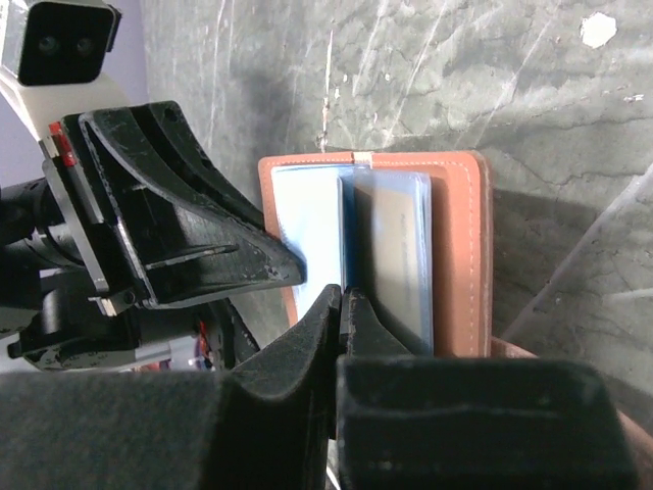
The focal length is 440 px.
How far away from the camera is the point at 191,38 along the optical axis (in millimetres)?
377

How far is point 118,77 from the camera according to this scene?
1.983 feet

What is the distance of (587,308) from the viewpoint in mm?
100

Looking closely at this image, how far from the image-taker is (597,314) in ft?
0.320

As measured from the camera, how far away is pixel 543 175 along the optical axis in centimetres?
10.5

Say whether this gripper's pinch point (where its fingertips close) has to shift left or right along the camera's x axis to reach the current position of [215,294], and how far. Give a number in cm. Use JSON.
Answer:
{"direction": "left", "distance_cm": 6.1}

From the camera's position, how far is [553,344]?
4.30 inches

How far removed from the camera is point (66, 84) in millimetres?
225

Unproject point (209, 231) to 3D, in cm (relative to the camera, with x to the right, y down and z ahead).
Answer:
(-5.7, -0.7, 22.3)

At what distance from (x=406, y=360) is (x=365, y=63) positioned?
152 mm

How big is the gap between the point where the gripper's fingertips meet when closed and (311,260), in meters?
0.053

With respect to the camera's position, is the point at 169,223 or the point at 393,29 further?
the point at 169,223

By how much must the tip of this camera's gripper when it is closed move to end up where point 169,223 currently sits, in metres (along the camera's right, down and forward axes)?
(-0.085, -0.029, 0.081)

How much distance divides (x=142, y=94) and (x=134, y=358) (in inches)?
14.76

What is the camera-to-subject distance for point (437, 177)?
4.50 inches

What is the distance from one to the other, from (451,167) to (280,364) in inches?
2.47

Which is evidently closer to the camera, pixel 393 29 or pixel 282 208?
pixel 393 29

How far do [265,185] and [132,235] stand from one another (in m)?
0.071

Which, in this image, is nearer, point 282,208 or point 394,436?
point 394,436

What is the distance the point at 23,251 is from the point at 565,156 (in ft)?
0.954

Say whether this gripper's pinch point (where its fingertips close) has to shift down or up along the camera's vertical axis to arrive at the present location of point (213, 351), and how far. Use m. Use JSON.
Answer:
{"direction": "down", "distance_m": 0.079}

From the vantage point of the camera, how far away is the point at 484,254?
0.354ft

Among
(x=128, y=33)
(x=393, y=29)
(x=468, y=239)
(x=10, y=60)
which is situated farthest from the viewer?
(x=128, y=33)

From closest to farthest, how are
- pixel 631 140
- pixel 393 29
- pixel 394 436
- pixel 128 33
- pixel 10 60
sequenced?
pixel 394 436 → pixel 631 140 → pixel 393 29 → pixel 10 60 → pixel 128 33

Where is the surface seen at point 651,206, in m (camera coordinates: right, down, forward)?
(0.066, -0.008, 0.084)

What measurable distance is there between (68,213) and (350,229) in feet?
0.480

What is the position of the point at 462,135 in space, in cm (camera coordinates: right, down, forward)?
(4.0, -3.2, 12.7)
